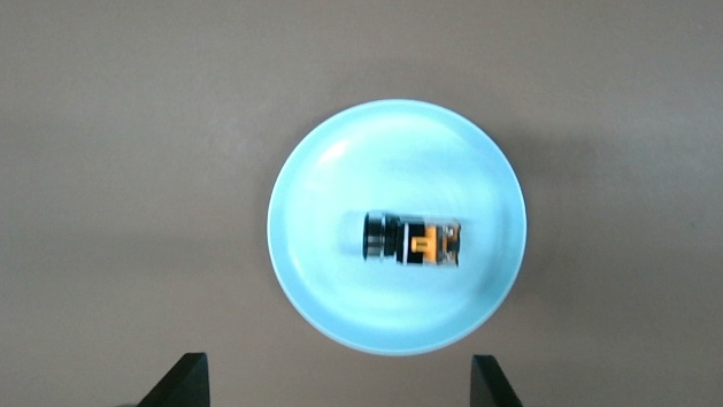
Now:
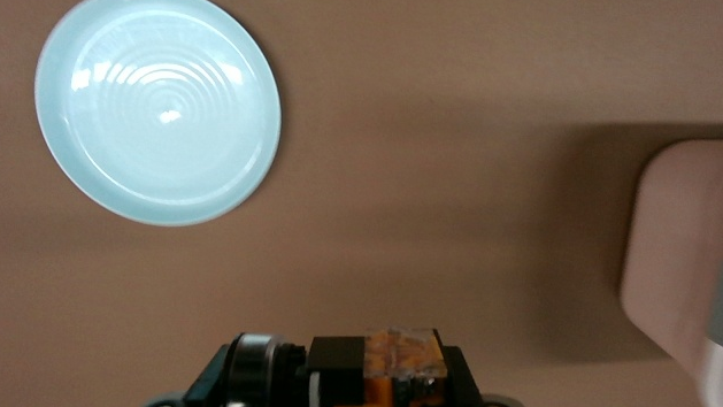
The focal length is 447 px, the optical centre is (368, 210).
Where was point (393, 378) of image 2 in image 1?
moved
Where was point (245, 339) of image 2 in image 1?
moved
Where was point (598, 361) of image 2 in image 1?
out of view
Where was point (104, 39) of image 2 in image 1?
[340, 151]
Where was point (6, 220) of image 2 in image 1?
[214, 331]
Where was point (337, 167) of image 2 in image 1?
[573, 293]
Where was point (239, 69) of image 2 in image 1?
[480, 185]
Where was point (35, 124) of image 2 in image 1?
[256, 235]
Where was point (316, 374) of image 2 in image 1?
moved
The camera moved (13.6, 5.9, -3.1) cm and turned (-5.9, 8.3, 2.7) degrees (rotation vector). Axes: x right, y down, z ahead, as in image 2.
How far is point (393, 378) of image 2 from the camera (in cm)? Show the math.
Match in image 1: it moved, so can't triangulate
Depth ≈ 12.4 cm
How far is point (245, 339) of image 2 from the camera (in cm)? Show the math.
Match in image 1: it moved, so can't triangulate
Depth ≈ 14.2 cm
